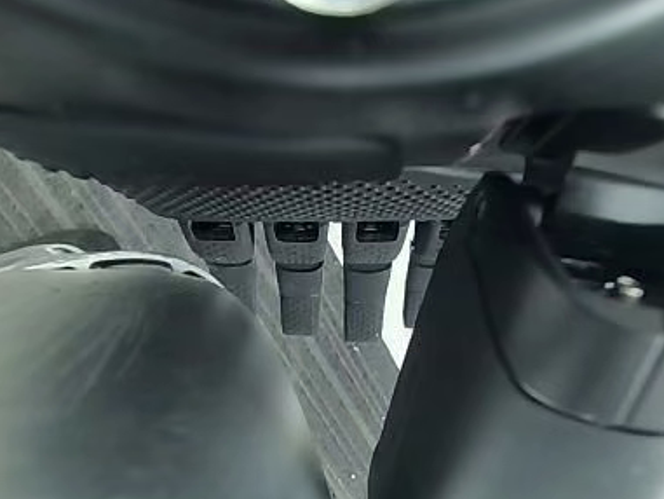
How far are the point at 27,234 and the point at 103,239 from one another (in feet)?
0.23

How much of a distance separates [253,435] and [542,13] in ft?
0.25

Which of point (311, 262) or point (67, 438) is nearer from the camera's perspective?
point (67, 438)

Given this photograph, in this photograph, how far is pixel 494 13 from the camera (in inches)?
1.86

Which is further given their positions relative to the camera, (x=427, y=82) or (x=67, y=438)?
(x=67, y=438)

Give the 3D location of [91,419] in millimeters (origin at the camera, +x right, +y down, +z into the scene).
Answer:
(-39, 27, 83)

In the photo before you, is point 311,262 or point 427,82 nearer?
point 427,82

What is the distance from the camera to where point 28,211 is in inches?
20.78

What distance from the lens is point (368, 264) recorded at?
16.0 centimetres

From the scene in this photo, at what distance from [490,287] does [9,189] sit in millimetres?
571

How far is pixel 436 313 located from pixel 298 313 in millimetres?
124

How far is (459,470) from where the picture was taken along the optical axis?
0.193ft

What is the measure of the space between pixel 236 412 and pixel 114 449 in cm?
2.2

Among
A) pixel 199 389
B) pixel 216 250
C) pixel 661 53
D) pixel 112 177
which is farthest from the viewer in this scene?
pixel 216 250

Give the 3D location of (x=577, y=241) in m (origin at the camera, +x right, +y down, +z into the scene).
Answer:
(0.028, -0.001, 0.060)

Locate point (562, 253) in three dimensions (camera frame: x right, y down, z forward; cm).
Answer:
(2.7, 0.1, 6.1)

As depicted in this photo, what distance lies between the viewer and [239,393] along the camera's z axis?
0.10 meters

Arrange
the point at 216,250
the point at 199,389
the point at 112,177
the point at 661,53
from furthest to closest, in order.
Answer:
the point at 216,250, the point at 199,389, the point at 112,177, the point at 661,53

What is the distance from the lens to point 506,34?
1.88 inches

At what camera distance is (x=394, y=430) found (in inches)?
2.71

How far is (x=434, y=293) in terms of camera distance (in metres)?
0.06

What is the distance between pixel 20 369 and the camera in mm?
92

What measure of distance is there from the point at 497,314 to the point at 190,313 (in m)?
0.07
